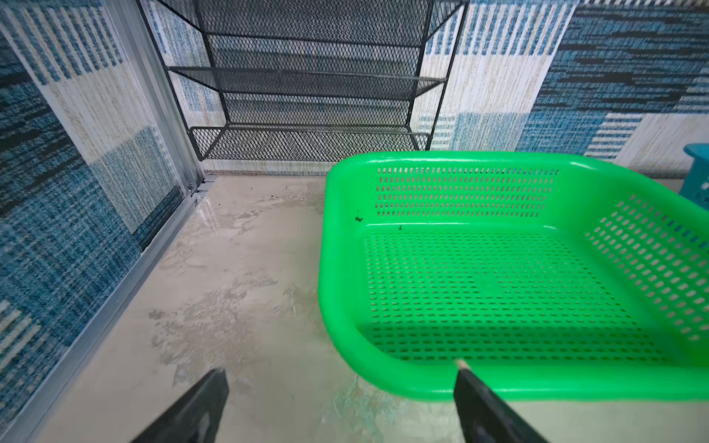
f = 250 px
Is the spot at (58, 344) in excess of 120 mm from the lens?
yes
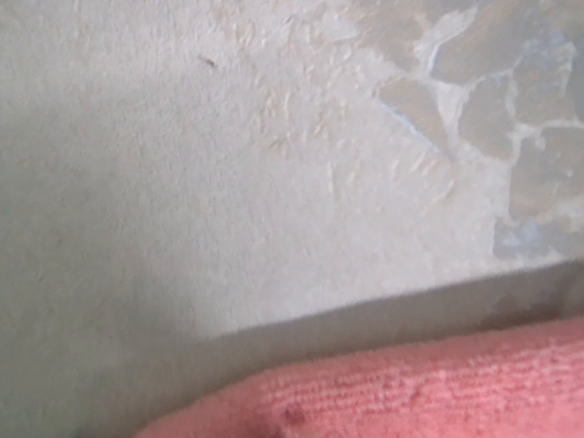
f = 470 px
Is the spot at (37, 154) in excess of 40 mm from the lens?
yes
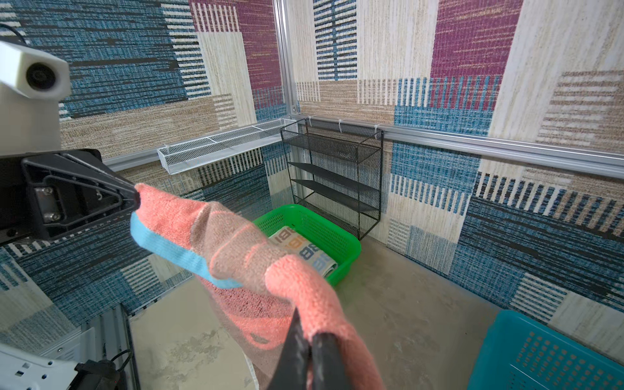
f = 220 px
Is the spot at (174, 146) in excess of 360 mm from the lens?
yes
